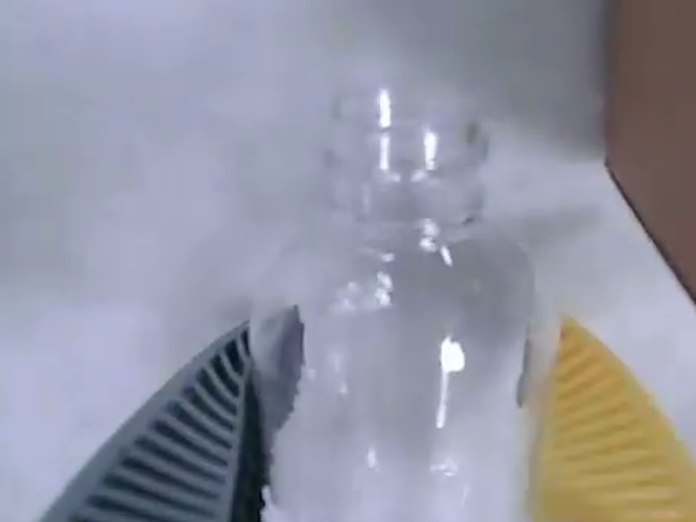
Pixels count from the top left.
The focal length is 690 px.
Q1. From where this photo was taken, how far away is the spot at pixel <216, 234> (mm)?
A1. About 119mm

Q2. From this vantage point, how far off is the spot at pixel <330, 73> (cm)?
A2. About 10.6cm

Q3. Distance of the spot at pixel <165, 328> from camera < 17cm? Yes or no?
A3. Yes

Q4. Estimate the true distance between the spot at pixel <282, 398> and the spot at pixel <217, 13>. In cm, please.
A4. About 5.6cm

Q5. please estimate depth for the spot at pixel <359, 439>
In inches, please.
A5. About 3.5in

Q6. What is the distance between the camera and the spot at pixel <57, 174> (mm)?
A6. About 113mm

